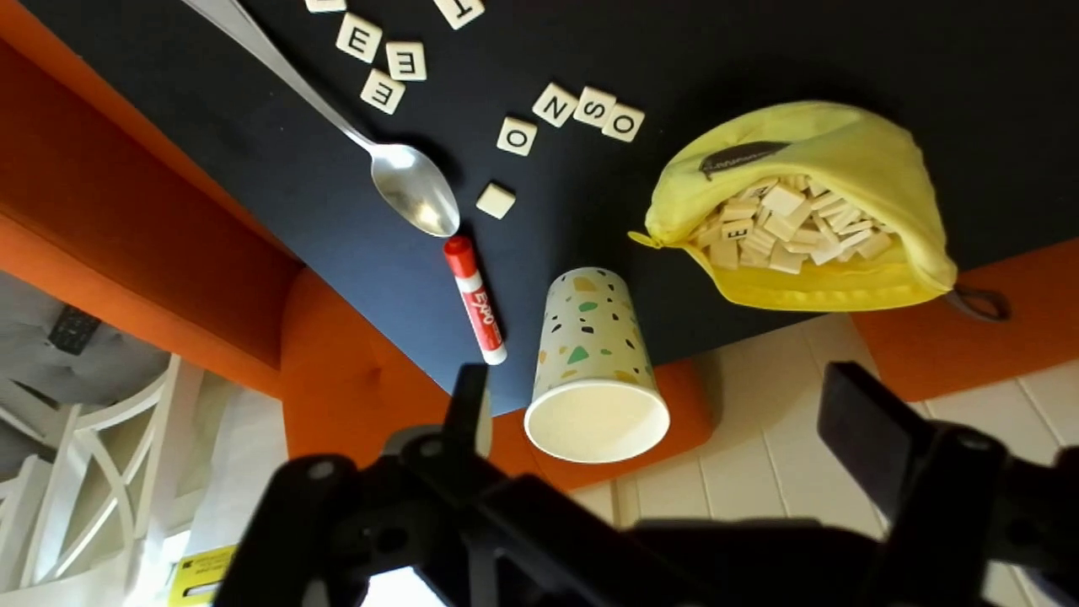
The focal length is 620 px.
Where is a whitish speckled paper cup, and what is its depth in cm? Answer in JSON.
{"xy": [590, 337], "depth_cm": 37.3}
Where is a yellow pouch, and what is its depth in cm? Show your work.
Pixel: (809, 135)
Edges: (649, 206), (936, 206)
Size in the image = 936 - 649 = 287 px
Physical size ≈ 15.5 cm
Distance from the camera = focal length × physical size / size in the image = 620 × 15.5 / 287 = 33.5 cm
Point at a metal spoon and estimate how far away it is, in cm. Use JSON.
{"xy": [412, 185], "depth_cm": 36.8}
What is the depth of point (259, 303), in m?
0.946
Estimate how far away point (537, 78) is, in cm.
33.0
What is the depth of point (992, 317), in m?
0.354
